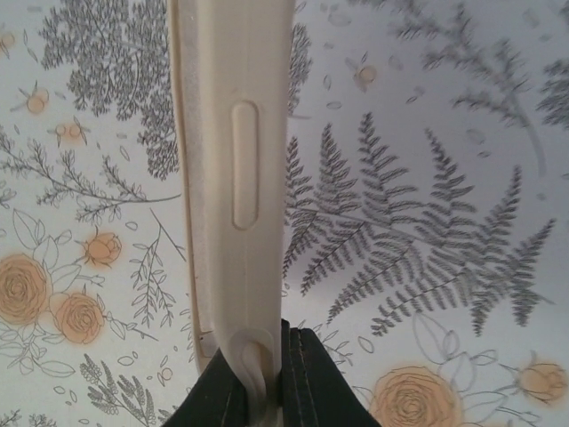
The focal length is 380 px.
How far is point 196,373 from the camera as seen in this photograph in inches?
7.46

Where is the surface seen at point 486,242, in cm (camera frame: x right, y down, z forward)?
(9.2, 1.3, 17.9)

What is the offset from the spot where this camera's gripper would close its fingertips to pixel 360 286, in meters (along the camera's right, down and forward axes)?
(0.039, 0.000, 0.089)

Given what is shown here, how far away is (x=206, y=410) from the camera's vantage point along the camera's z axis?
0.188 feet

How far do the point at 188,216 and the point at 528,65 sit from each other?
177 millimetres

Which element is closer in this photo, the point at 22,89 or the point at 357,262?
the point at 357,262

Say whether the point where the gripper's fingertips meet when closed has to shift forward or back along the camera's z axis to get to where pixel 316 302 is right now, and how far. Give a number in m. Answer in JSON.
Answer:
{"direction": "forward", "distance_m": 0.090}

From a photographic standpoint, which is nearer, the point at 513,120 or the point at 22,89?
the point at 513,120

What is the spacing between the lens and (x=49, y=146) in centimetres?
20.5

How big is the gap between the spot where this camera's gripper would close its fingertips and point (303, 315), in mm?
92

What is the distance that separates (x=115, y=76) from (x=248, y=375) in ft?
0.63

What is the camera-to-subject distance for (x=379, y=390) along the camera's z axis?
18.0 centimetres

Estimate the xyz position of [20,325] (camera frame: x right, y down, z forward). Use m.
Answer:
(-0.146, 0.062, 0.201)

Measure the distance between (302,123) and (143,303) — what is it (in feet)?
0.40

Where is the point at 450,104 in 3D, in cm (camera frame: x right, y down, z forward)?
(7.8, -5.1, 18.4)

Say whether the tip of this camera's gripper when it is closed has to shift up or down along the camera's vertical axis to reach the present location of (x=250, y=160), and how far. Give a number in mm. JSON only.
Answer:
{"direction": "up", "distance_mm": 42}

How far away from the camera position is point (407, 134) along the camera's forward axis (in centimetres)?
18.5

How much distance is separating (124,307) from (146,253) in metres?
0.03

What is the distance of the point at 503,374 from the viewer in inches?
6.89

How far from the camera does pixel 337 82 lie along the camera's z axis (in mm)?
190

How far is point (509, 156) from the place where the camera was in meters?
0.18

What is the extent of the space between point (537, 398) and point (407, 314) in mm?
65

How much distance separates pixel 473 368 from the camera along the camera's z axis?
17.6 centimetres

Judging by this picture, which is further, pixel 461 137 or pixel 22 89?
pixel 22 89

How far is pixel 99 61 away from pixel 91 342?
153mm
